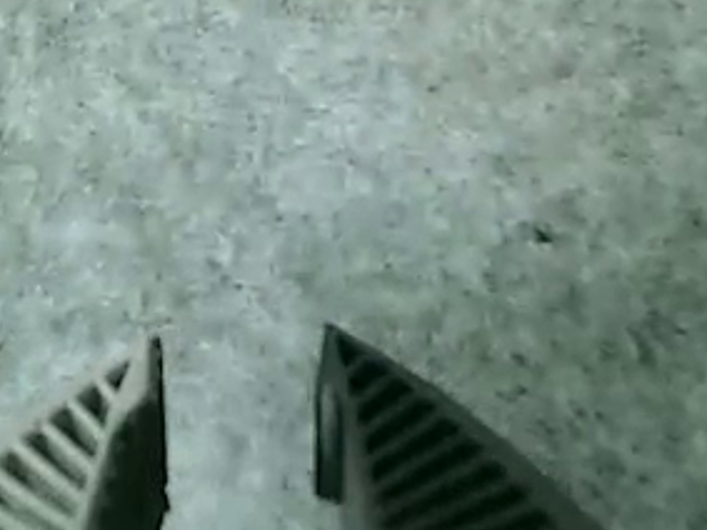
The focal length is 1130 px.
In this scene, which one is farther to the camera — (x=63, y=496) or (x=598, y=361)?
(x=598, y=361)

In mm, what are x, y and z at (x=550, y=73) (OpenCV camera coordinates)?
(27, -26, 155)

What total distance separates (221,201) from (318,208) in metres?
0.014

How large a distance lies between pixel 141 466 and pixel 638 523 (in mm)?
65

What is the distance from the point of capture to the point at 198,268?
0.504 ft

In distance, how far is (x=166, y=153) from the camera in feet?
0.517

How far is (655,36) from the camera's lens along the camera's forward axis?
155mm

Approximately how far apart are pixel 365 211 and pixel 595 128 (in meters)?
0.032

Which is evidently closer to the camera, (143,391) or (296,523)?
(143,391)

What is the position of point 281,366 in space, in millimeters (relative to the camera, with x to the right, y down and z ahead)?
(-10, 13, 150)

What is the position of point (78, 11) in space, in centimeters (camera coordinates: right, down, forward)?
(-4.1, -3.8, 16.4)

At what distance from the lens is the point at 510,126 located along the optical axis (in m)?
0.154

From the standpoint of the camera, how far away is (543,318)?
14.9 centimetres

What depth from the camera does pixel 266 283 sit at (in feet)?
0.500

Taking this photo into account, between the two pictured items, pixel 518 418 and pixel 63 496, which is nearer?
pixel 63 496

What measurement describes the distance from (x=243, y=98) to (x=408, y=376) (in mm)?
56

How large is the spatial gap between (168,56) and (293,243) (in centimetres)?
3.4

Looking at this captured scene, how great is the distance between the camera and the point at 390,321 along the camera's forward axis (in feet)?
0.492

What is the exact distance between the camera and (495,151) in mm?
154

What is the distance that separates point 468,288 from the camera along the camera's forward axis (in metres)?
0.150
